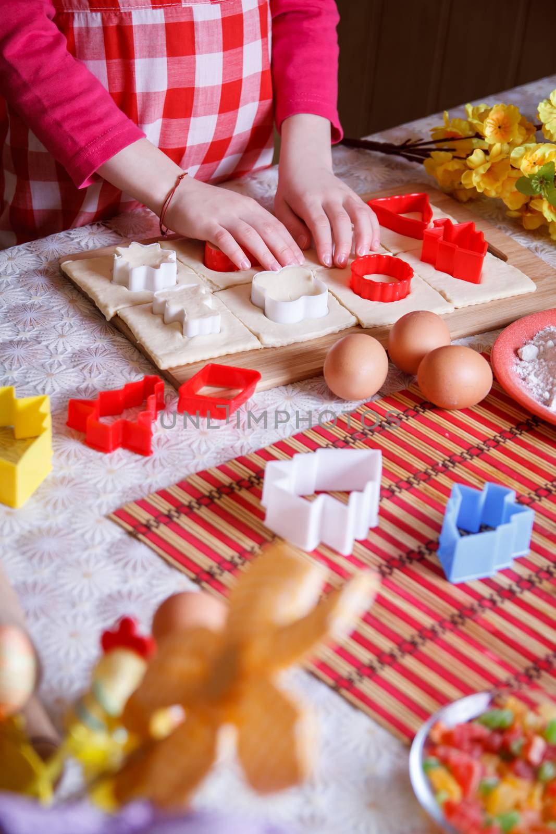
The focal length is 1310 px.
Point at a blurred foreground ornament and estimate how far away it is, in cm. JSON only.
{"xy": [238, 682], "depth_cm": 61.4}
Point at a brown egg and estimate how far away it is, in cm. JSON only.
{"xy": [188, 613], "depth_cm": 72.1}
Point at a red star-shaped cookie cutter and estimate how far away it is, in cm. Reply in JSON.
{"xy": [116, 406], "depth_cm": 98.8}
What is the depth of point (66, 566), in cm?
84.7
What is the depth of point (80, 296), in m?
1.124
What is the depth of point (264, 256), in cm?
112.2
